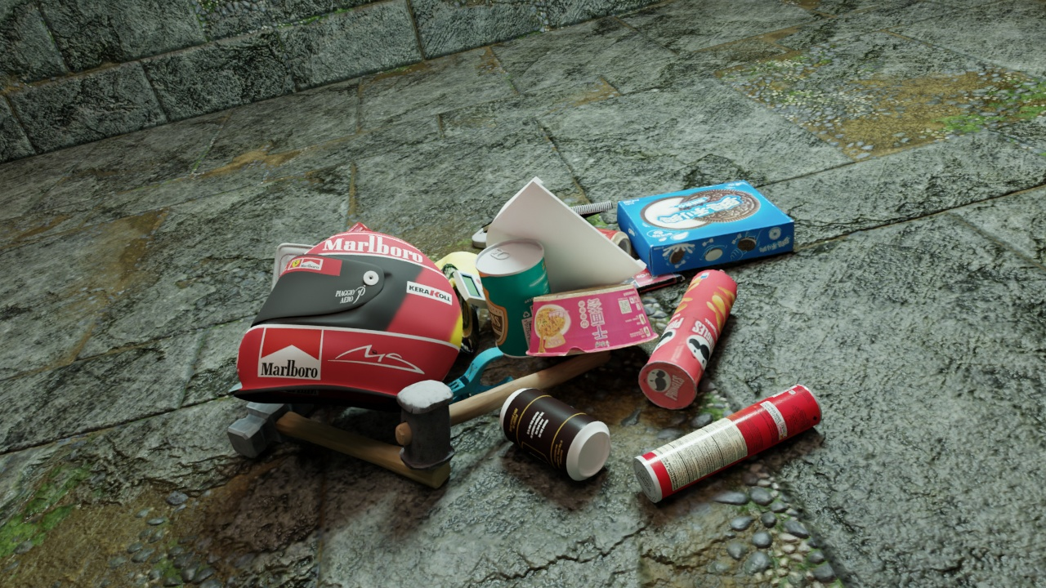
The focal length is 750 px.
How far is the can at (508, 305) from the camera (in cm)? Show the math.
Edges: (498, 243), (526, 355)
Physical size parallel to the image plane ≈ 16.8 cm
Size in pixels = √((526 - 498)² + (355 - 243)²) = 115 px
Distance = focal length × physical size / size in pixels = 750 × 16.8 / 115 = 109.6 cm
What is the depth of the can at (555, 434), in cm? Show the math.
Edges: (504, 401), (606, 461)
Physical size parallel to the image plane ≈ 13.9 cm
Size in pixels = √((606 - 504)² + (461 - 401)²) = 118 px
Distance = focal length × physical size / size in pixels = 750 × 13.9 / 118 = 88.3 cm
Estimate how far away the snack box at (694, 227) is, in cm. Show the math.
Edges: (632, 246), (791, 218)
Physical size parallel to the image plane ≈ 26.9 cm
Size in pixels = √((791 - 632)² + (246 - 218)²) = 161 px
Distance = focal length × physical size / size in pixels = 750 × 26.9 / 161 = 125.3 cm
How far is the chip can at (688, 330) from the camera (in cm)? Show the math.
Edges: (715, 270), (658, 406)
Physical size parallel to the image plane ≈ 19.7 cm
Size in pixels = √((715 - 658)² + (406 - 270)²) = 147 px
Distance = focal length × physical size / size in pixels = 750 × 19.7 / 147 = 100.5 cm
